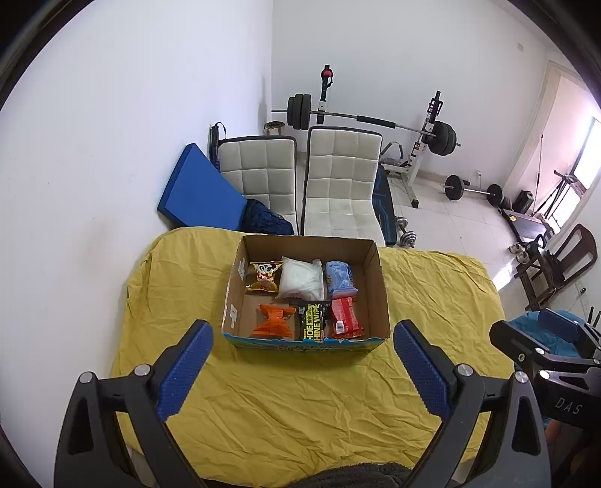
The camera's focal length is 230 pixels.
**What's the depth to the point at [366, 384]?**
About 44 cm.

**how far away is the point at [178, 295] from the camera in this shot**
About 52 cm.

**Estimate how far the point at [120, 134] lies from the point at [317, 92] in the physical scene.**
About 185 cm.

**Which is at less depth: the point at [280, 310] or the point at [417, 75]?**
The point at [280, 310].

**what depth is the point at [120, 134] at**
About 38 cm.

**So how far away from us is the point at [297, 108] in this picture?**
About 148 cm.

